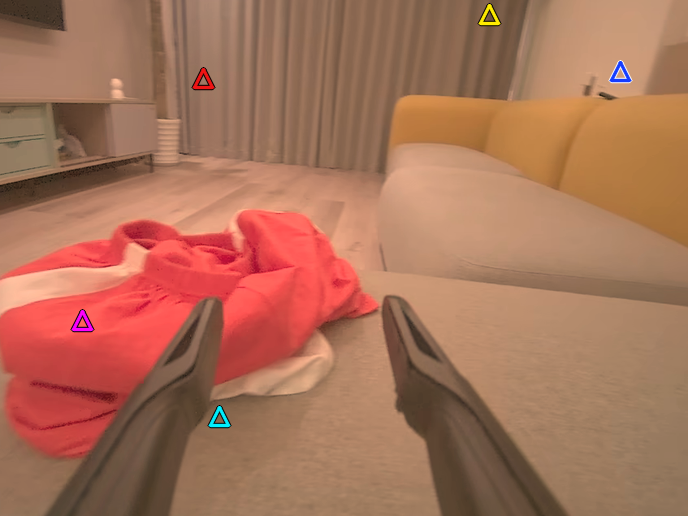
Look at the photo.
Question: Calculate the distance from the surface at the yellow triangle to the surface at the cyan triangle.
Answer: 3.96 metres

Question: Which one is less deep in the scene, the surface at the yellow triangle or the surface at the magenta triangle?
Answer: The surface at the magenta triangle

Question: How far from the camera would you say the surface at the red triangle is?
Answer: 3.65 metres

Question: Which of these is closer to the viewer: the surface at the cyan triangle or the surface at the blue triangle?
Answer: The surface at the cyan triangle

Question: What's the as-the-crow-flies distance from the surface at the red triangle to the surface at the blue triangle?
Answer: 3.19 metres

